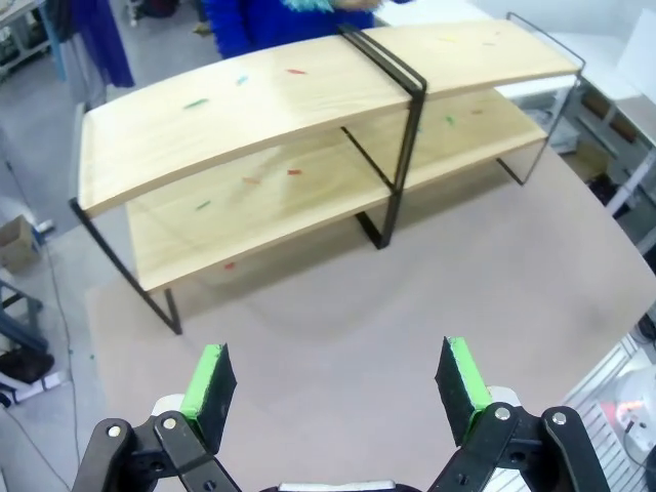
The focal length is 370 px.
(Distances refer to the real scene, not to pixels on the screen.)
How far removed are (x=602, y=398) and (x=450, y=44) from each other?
83.8 centimetres

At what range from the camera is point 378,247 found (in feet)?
2.308

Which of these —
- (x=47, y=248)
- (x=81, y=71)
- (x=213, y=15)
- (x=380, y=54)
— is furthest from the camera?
(x=81, y=71)

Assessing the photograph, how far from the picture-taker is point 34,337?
4.201 ft

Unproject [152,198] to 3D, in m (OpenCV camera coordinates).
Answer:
(-0.296, -0.089, 0.575)

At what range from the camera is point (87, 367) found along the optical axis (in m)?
1.348

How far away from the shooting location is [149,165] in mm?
367

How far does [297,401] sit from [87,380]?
1.296 m

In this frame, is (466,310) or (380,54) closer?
(380,54)

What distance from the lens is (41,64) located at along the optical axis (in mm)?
2649

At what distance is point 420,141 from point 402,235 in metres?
0.189

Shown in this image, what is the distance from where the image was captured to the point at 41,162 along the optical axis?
6.095 ft

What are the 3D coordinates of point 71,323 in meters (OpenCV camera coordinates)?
(-1.218, 0.342, 1.449)

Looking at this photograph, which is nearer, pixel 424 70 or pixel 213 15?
pixel 424 70

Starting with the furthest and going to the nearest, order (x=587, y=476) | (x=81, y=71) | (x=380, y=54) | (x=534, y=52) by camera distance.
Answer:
1. (x=81, y=71)
2. (x=534, y=52)
3. (x=380, y=54)
4. (x=587, y=476)

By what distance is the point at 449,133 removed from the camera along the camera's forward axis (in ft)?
2.142

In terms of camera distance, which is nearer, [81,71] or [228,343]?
[228,343]

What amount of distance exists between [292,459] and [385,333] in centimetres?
26.2

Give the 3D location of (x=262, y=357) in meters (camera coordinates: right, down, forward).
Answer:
(-0.109, 0.177, 0.599)

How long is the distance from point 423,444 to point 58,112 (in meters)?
3.014

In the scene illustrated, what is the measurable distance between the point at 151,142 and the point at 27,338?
1495 millimetres

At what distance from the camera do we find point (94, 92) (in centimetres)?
190.9

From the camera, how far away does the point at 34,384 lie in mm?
1273
